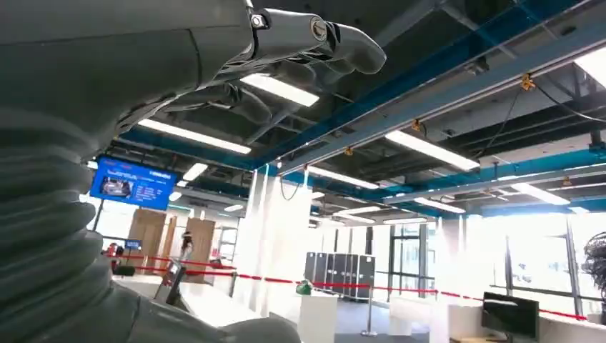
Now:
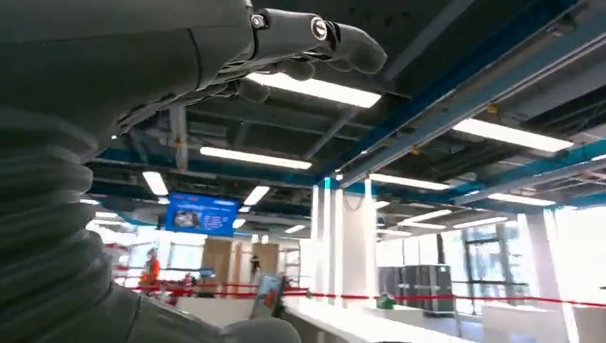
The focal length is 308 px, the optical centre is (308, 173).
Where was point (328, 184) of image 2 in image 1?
[267, 170]
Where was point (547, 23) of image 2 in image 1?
[467, 60]
